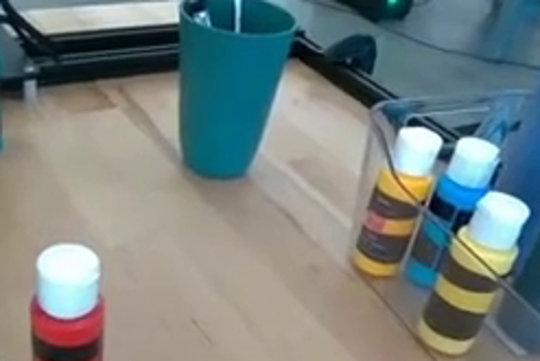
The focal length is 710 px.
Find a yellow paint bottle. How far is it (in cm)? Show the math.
Pixel: (482, 254)
Endpoints: (435, 348), (510, 197)
Apparent size = √((510 - 435)² + (348 - 197)²) = 169 px
Real size ≈ 10.1 cm
Depth = focal length × real size / apparent size = 710 × 10.1 / 169 = 42.4 cm
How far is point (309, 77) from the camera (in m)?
0.75
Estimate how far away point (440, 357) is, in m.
0.43
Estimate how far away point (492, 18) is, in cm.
368.8
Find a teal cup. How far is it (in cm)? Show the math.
Pixel: (230, 62)
Endpoints: (180, 86), (278, 86)
Apparent size = 278 - 180 = 98 px
Real size ≈ 7.3 cm
Depth = focal length × real size / apparent size = 710 × 7.3 / 98 = 52.9 cm
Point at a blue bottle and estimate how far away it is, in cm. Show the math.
Pixel: (462, 184)
Endpoints: (417, 282), (484, 140)
Apparent size = √((484 - 417)² + (282 - 140)²) = 157 px
Real size ≈ 10.3 cm
Depth = focal length × real size / apparent size = 710 × 10.3 / 157 = 46.6 cm
